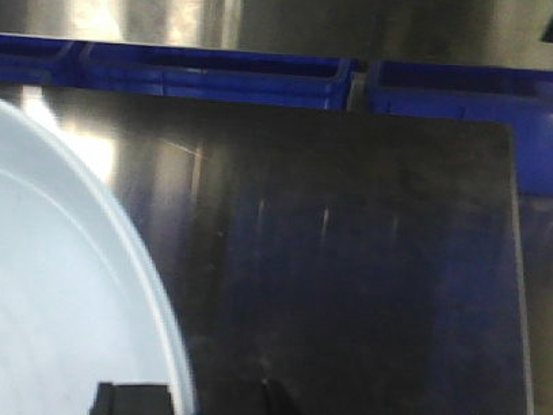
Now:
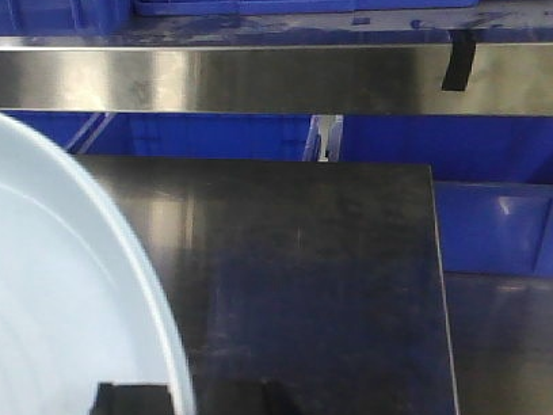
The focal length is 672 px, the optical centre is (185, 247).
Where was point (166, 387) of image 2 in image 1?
on the gripper
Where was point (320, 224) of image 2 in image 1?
[377, 205]
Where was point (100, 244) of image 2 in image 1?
moved
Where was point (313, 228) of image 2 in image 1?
[369, 211]
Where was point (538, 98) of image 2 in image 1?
out of view
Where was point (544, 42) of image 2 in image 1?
out of view
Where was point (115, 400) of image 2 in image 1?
on the gripper
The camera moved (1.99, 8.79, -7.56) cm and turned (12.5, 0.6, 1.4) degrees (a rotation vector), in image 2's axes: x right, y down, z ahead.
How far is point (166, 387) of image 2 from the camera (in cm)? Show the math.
Match in image 1: it moves with the camera, so can't triangulate
Depth by eye ≈ 10.9 cm
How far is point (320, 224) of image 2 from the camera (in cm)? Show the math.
Match in image 1: (377, 205)
Lens distortion: small
Without the rotation = (377, 205) rotated by (-12.5, -0.6, -1.4) degrees = (372, 348)
Shift in y = 348 - 224 = 124 px
Pixels from centre = 348 - 247 = 101 px
Depth = (focal length × move down - pixels from centre × move ahead) / shift = (672 × 8.79 - 101 × (-7.56)) / 124 = (5906.88 - (-763.56)) / 124 = 6670.44 / 124 = 53.8 cm
